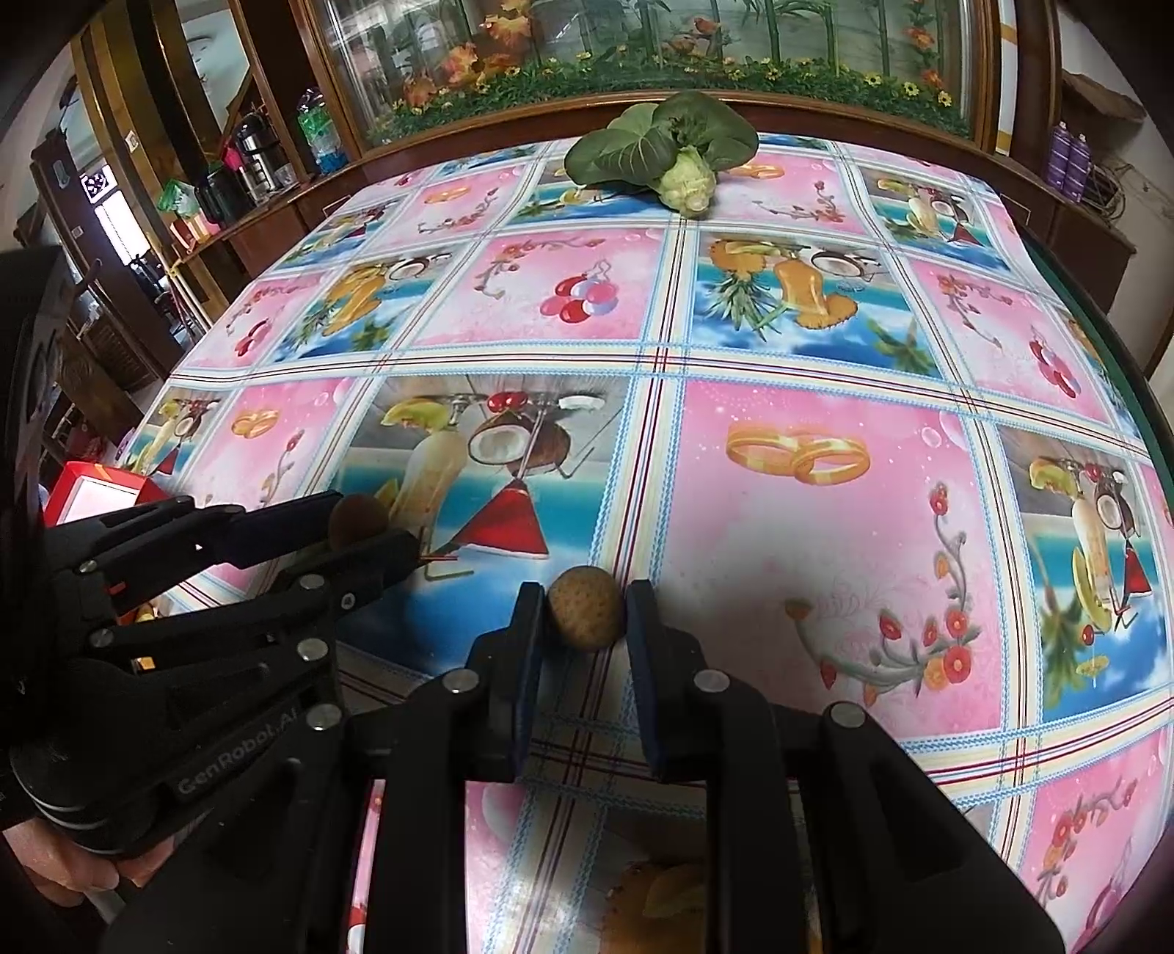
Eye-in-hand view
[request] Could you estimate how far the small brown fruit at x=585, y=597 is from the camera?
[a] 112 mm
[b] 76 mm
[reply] a
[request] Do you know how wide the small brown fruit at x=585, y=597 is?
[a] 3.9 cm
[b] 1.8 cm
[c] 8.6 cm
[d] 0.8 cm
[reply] b
